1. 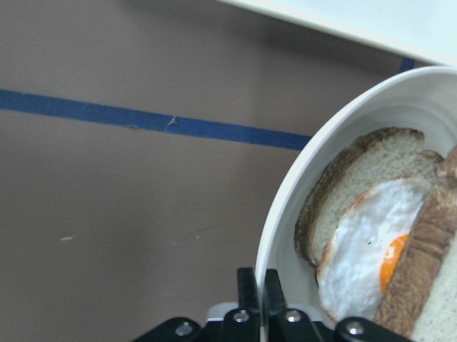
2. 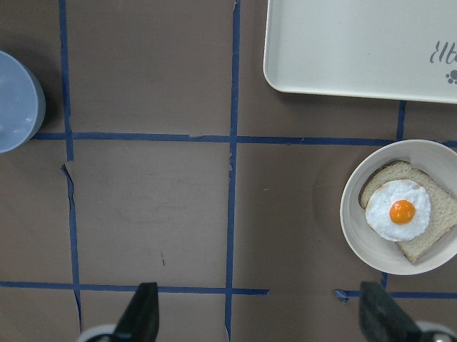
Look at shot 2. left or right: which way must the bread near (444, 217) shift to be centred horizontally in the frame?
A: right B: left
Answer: B: left
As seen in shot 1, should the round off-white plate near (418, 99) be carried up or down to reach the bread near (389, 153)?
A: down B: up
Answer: A: down
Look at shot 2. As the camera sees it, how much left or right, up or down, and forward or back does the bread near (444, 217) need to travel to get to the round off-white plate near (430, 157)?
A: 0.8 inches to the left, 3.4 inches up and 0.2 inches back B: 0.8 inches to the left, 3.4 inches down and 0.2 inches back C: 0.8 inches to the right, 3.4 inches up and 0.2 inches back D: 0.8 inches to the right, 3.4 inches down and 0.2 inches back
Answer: A: 0.8 inches to the left, 3.4 inches up and 0.2 inches back
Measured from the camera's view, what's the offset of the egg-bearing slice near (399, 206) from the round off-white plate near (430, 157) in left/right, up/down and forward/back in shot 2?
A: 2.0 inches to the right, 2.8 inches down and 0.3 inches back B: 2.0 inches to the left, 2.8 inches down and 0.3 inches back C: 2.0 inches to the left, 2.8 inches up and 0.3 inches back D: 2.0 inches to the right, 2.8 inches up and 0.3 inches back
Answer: B: 2.0 inches to the left, 2.8 inches down and 0.3 inches back
